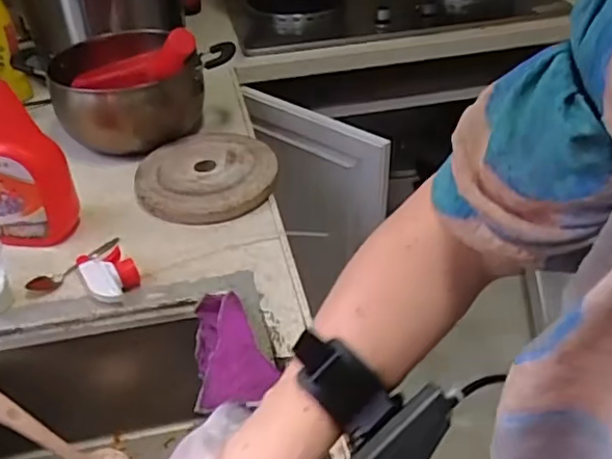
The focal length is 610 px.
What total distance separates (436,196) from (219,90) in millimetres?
992

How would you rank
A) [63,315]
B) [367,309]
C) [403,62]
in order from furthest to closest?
[403,62] > [63,315] > [367,309]

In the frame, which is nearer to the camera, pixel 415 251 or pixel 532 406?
pixel 532 406

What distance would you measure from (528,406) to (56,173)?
0.658m

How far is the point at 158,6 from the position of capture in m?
1.193

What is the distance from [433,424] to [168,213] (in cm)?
56.0

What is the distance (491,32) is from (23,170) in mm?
1109

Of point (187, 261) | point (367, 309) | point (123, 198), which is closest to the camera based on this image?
point (367, 309)

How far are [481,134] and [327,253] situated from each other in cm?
46.2

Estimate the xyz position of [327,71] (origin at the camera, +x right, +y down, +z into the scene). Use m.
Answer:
(0.048, -0.358, 1.364)

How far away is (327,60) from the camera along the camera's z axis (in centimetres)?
134.6

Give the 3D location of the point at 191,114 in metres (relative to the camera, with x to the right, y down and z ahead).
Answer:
(-0.202, -0.202, 1.054)

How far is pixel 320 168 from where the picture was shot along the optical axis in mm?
1309

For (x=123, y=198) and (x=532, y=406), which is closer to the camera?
(x=532, y=406)

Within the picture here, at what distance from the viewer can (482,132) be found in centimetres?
34.7

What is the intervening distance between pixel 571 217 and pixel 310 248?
20.07 inches

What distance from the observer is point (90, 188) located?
893 millimetres

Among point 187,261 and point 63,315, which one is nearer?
point 63,315

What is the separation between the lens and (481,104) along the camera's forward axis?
0.350m

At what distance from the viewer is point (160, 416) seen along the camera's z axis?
30.86 inches

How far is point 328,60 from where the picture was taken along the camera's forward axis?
134.6cm

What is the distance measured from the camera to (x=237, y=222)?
831mm

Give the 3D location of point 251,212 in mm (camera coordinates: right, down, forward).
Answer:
(-76, -25, 842)
